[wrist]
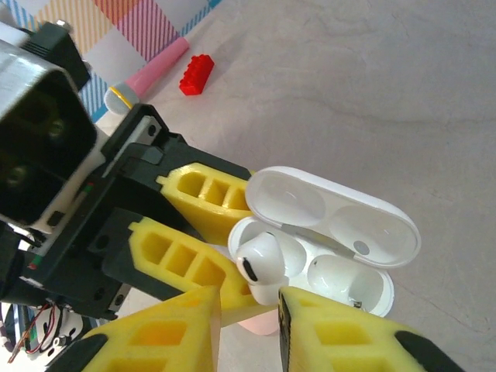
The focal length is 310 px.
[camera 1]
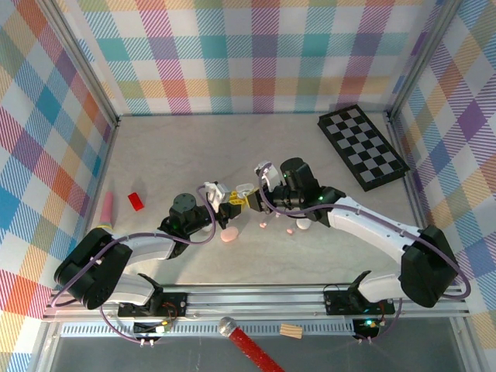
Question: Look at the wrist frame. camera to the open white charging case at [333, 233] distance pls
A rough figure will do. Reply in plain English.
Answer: Somewhere near 4 inches.

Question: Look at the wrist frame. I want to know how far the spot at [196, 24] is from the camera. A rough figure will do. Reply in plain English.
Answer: The camera is 25 inches from the spot at [196, 24].

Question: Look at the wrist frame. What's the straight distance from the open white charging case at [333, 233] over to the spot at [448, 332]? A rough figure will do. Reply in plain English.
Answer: Roughly 7 inches.

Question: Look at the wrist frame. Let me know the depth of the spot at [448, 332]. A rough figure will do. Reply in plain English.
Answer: Somewhere near 8 inches.

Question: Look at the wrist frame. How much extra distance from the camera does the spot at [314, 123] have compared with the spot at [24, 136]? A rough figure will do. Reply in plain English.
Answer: About 10 inches.

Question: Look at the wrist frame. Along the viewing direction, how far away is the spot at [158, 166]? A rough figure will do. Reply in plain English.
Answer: Roughly 5 inches.

